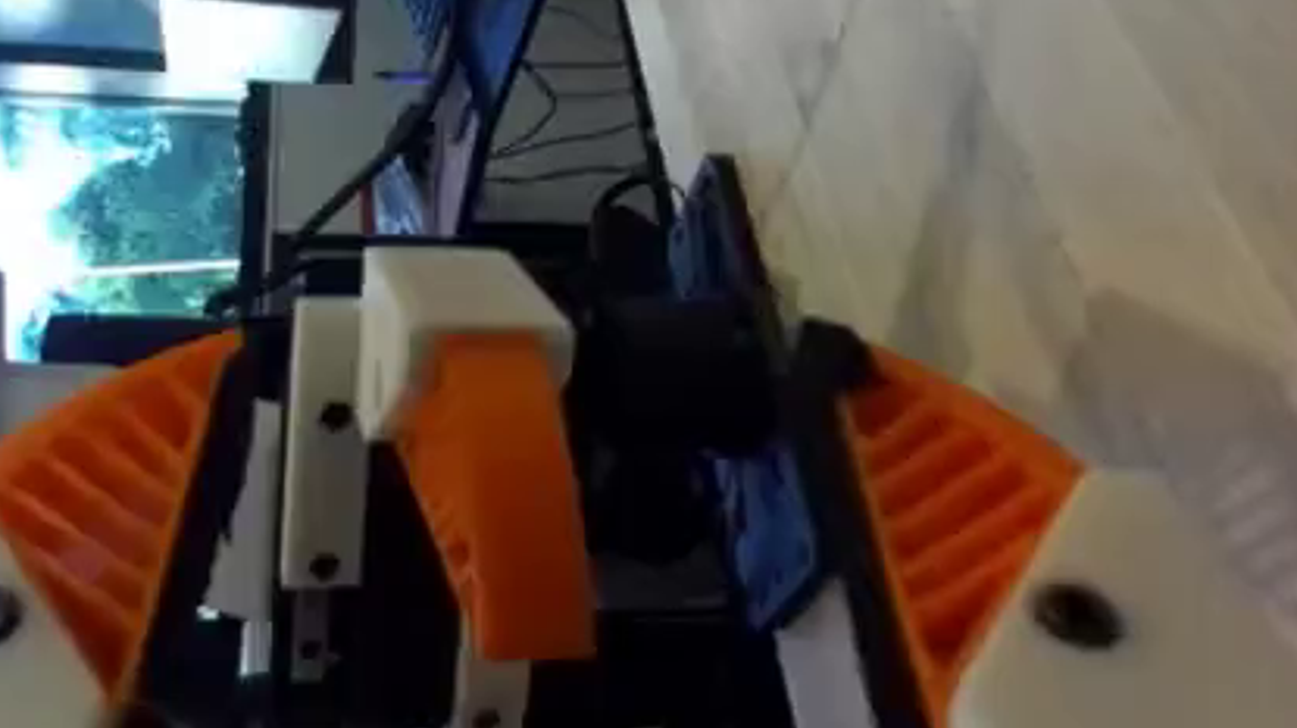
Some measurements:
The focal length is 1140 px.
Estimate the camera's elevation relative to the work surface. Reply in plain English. The camera is at 19.7 cm.
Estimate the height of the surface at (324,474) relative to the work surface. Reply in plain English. Its height is 18.5 cm.
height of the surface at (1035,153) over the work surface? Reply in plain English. It's 0.0 cm up.
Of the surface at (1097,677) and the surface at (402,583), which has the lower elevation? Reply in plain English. It's the surface at (1097,677).
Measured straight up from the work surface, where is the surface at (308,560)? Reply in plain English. Its height is 18.8 cm.
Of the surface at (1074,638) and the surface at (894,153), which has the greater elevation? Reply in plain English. The surface at (1074,638) is higher.
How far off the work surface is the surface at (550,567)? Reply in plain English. It's 15.2 cm up.
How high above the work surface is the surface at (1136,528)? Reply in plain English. Its height is 10.1 cm.
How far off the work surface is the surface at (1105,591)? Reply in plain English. It's 11.0 cm up.
